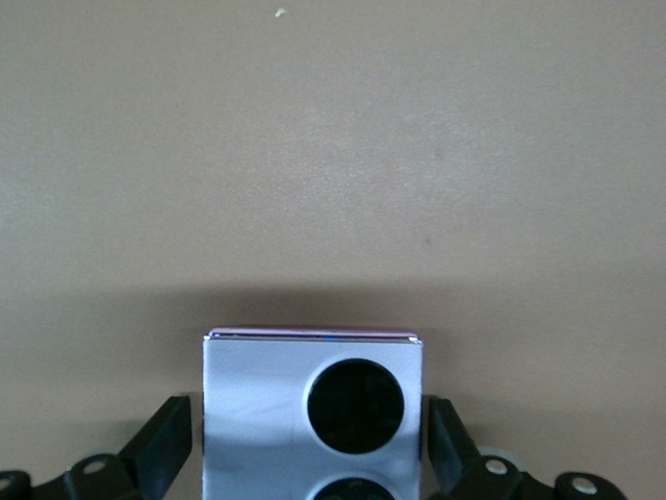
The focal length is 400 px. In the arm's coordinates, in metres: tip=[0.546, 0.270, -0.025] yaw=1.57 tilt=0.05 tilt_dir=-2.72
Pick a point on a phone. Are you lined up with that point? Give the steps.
Phone: pixel (260, 391)
Where the gripper would land: (310, 407)
Offset right in the image ~ -0.014 m
Offset up in the image ~ 0.018 m
Image right, in the arm's axes = (cos(yaw), sin(yaw)) = (cos(1.57), sin(1.57)) = (0.001, 1.000)
Image up, in the arm's axes = (-sin(yaw), cos(yaw)) = (-1.000, 0.001)
Move = offset right * image right + offset up * image up = -0.014 * (0.001, 1.000) + 0.018 * (-1.000, 0.001) = (-0.018, -0.014) m
New position = tip + move = (0.546, 0.270) + (-0.018, -0.014) = (0.528, 0.256) m
Length of the move = sqrt((-0.018)**2 + (-0.014)**2) = 0.023 m
Lined up (within 0.02 m)? 0.023 >= 0.02, so no
